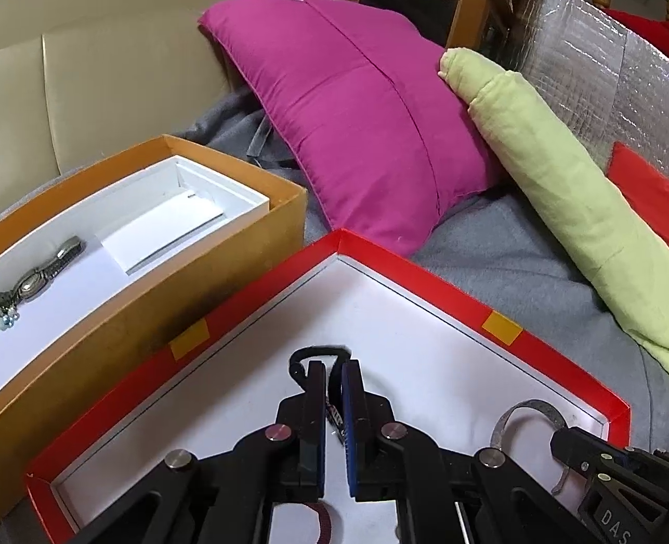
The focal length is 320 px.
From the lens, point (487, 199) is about 36.3 centimeters away.
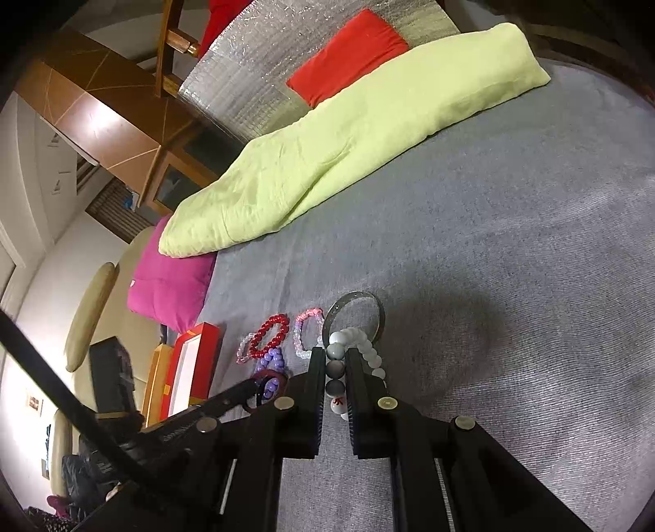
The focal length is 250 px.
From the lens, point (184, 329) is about 56.7 centimeters away.
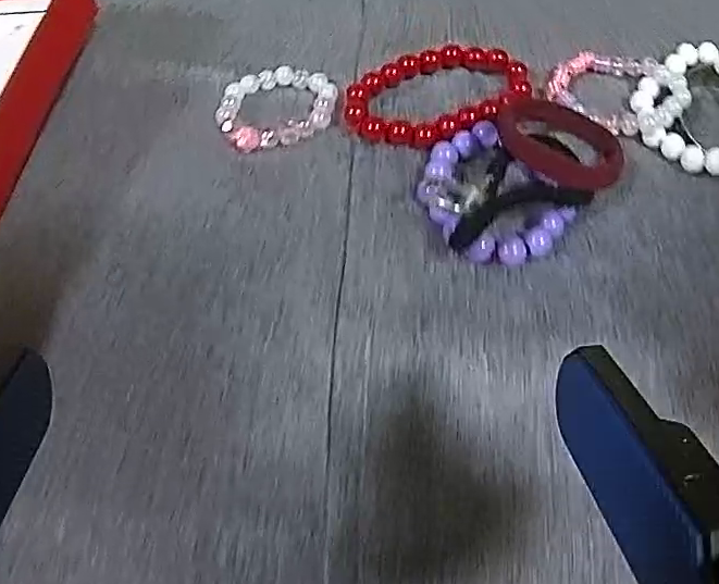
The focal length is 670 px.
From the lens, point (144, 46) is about 25.9 centimeters away.
